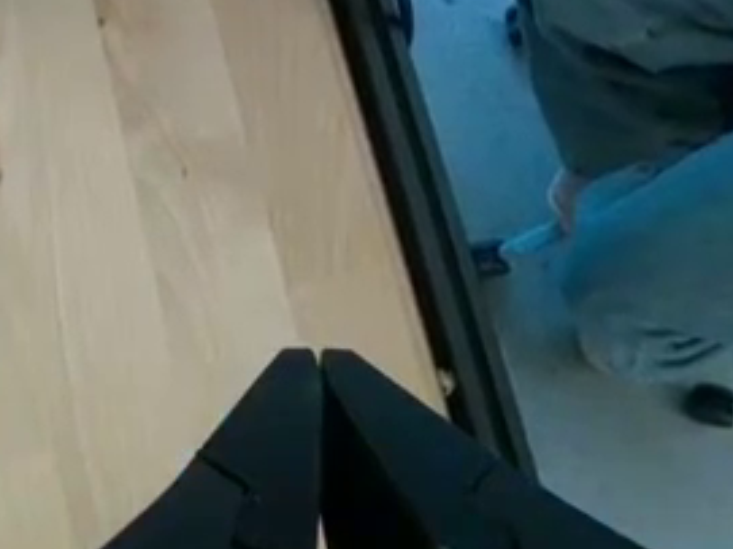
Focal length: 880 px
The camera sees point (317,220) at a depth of 345 mm.
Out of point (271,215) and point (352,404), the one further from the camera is point (271,215).
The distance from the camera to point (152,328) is 313 mm.
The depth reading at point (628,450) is 1254 mm.
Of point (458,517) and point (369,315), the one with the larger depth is point (369,315).
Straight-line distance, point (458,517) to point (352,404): 24 mm.
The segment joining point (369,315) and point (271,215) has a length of 54 mm.
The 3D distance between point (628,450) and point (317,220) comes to 1014 mm.
